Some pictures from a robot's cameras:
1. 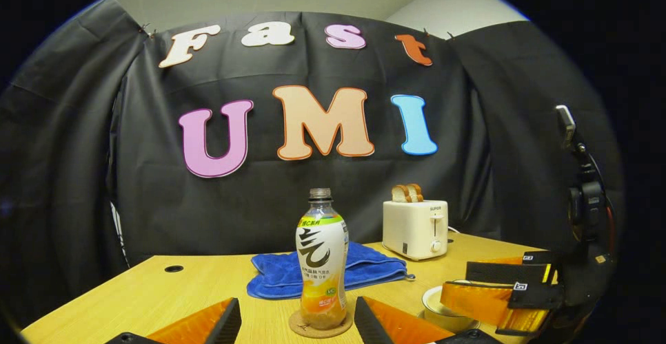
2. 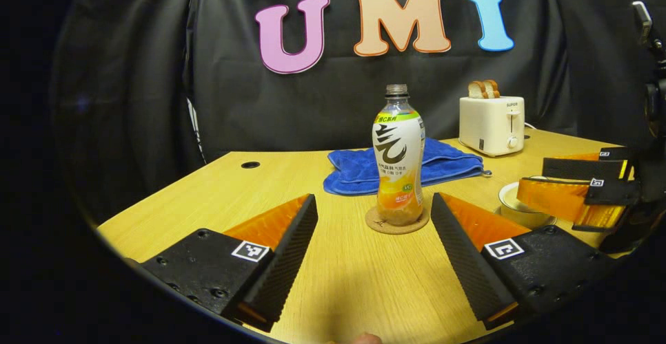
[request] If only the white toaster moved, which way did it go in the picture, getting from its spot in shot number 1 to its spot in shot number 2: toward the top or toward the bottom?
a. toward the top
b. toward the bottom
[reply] a
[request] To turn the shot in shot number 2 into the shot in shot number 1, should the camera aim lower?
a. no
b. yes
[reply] a
